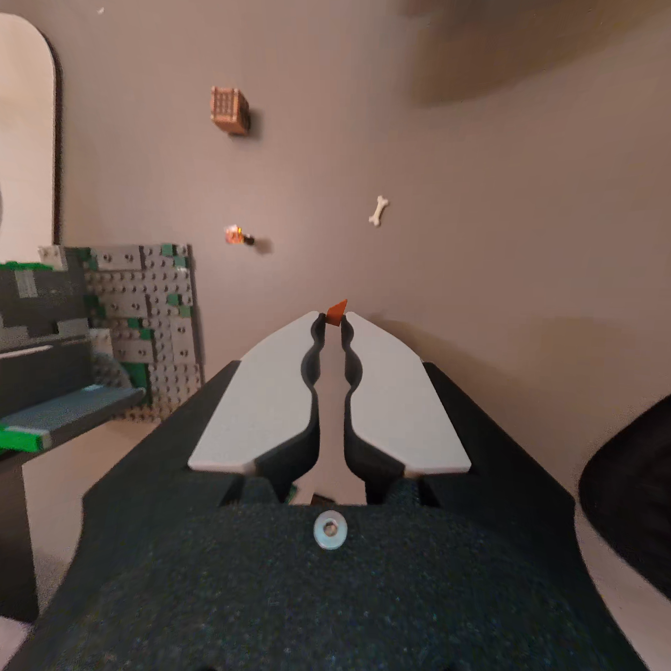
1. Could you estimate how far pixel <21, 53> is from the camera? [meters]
0.18
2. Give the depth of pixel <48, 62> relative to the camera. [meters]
0.17
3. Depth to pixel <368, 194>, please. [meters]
0.16
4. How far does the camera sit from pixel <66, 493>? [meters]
0.24
